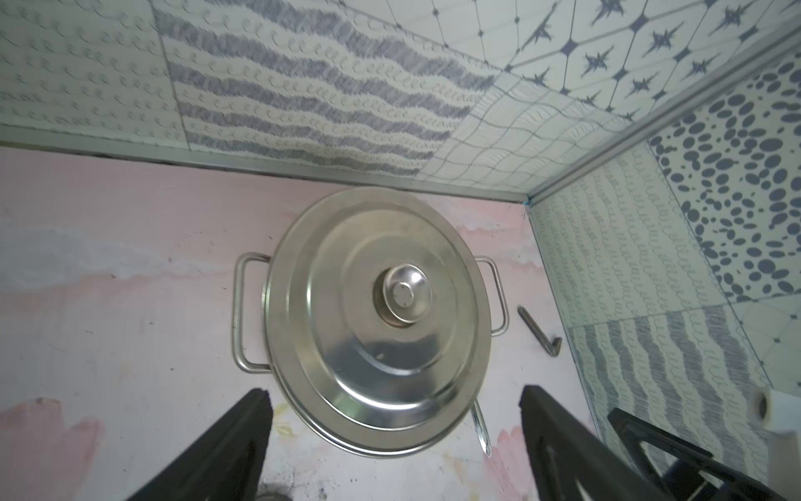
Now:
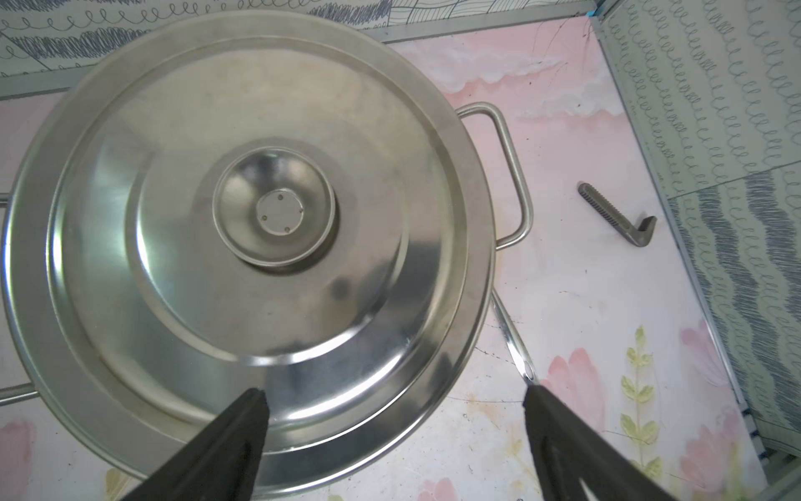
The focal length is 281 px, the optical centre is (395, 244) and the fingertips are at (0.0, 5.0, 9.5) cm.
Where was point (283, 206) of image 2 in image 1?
[403, 292]
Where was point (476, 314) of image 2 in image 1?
[483, 370]
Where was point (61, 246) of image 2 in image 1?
[311, 289]
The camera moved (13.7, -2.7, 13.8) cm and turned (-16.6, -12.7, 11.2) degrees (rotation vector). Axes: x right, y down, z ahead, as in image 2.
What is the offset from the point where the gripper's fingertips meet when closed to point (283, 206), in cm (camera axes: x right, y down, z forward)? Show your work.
In image 1: (403, 292)
Lens distortion: small
With the camera's turn undone = (403, 292) rotated by (16.6, 12.7, -11.2) degrees = (468, 202)
Shift in x = 468 - 283 = 185 px
Pixels from centre = 468 - 395 = 73 px
Depth = (focal length · move right - pixels from centre · move ahead) / shift = (281 · 13.7 - 73 · 13.8) / 185 = (3849.7 - 1007.4) / 185 = 2842.3 / 185 = 15.4 cm
Right of the camera ≈ -6.1 cm
Down from the camera ≈ -1.9 cm
From the fingertips = (right, down, depth) - fingertips = (-6.1, -1.9, 15.4) - (0.0, 5.0, 9.5) = (-6.1, -6.9, 5.9) cm
Between the fingers? no
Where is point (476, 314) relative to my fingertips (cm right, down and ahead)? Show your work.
In image 1: (483, 370)
Lens distortion: small
With the camera's turn undone = (483, 370) rotated by (16.6, 12.7, -11.2) degrees = (564, 264)
Shift in x = 564 - 476 = 88 px
Pixels from centre = 564 - 395 = 169 px
Depth = (focal length · move right - pixels from centre · move ahead) / shift = (281 · 13.7 - 169 · 13.8) / 88 = (3849.7 - 2332.2) / 88 = 1517.5 / 88 = 17.2 cm
Right of the camera ≈ 5.0 cm
Down from the camera ≈ 4.0 cm
From the fingertips = (right, down, depth) - fingertips = (5.0, 4.0, 17.2) - (0.0, 5.0, 9.5) = (5.0, -1.0, 7.7) cm
Between the fingers? no
